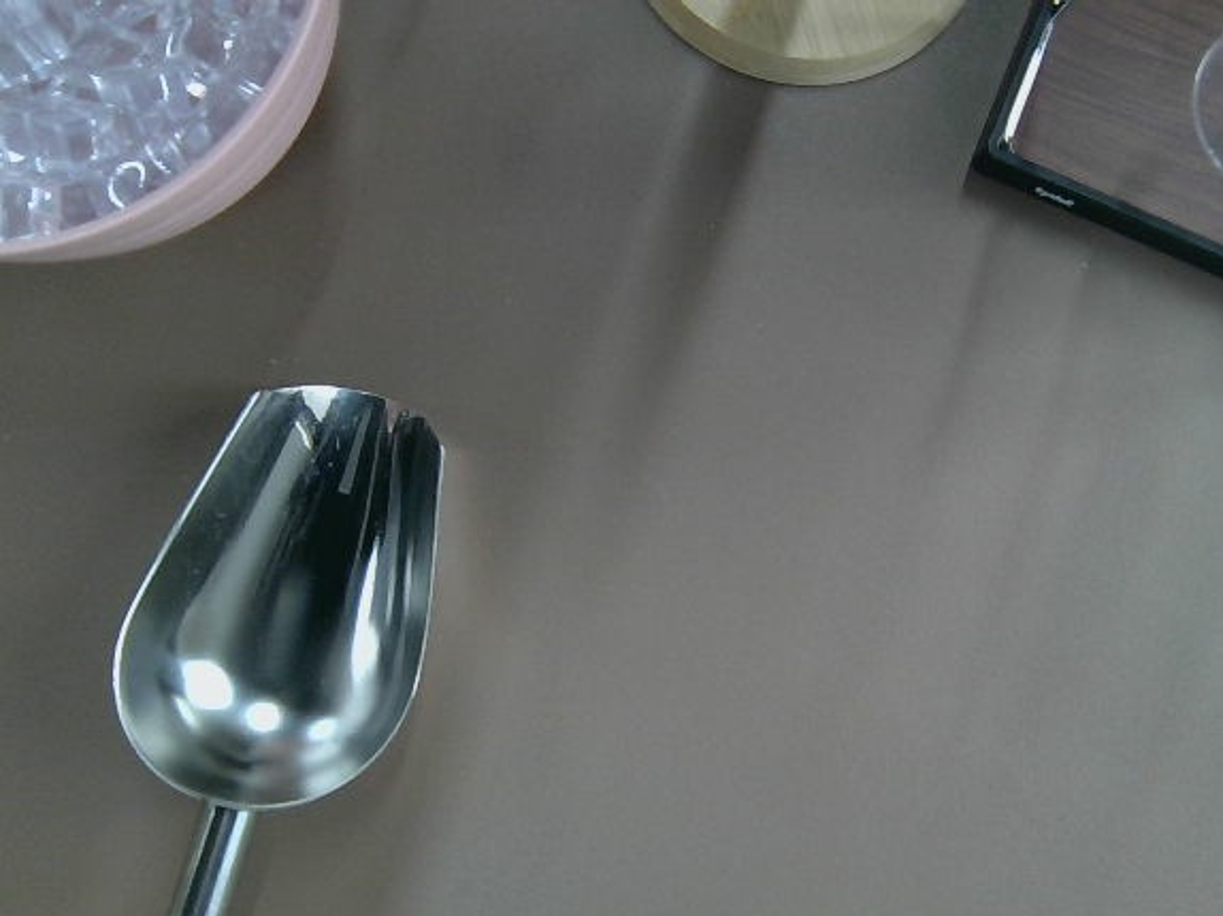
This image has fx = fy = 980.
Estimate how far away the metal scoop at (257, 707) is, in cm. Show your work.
Actual size ≈ 9.0 cm
Edge pixels: (119, 630), (365, 767)
Apparent size = √((365 − 119)² + (767 − 630)²) = 282 px
Depth = focal length × actual size ÷ apparent size = 980 × 9.0 ÷ 282 = 31.3 cm
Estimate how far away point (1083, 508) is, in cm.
38.4
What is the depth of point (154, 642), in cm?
32.2
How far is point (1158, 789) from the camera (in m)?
0.386
